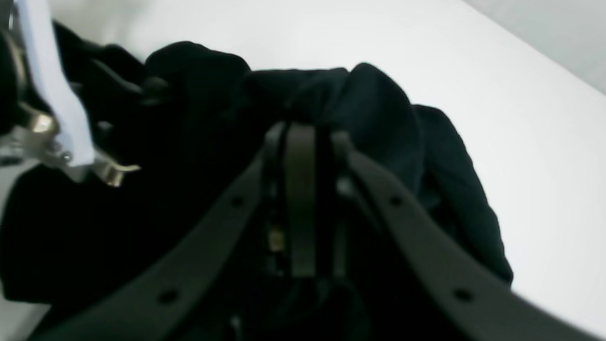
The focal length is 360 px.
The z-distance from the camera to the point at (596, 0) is 18 in.
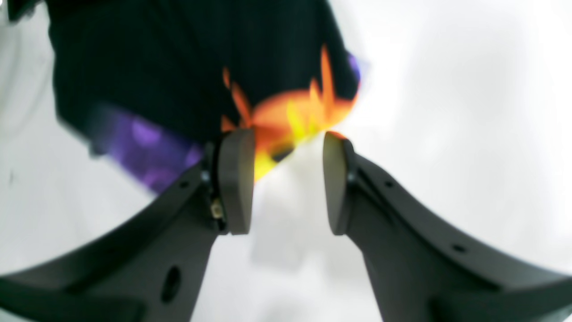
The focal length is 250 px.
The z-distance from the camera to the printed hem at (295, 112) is 6 in.
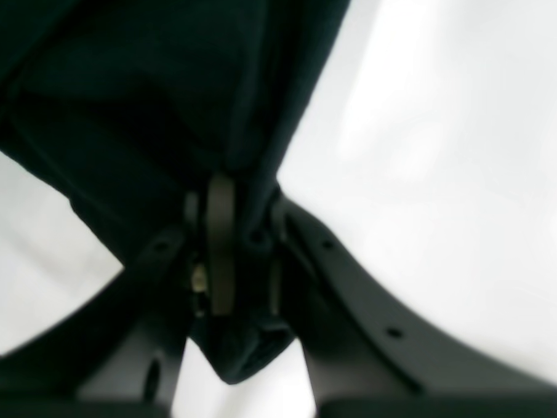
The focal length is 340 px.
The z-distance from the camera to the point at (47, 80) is 5 in.
